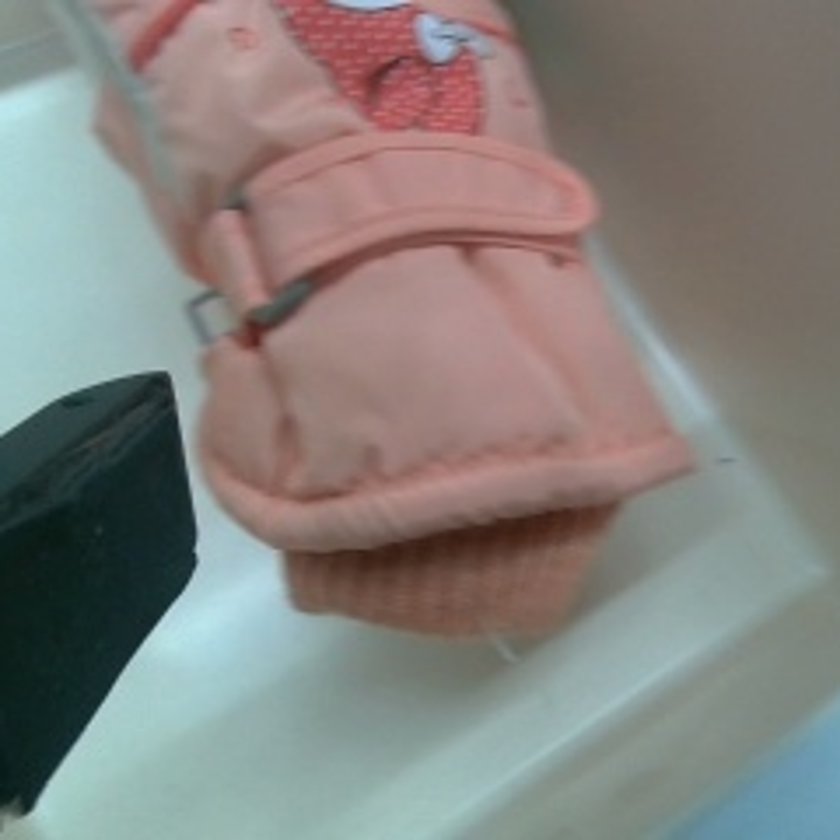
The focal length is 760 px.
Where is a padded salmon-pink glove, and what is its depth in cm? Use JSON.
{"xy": [435, 428], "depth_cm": 12.1}
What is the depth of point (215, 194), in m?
0.131
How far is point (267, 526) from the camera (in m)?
0.126
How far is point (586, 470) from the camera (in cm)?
12.6
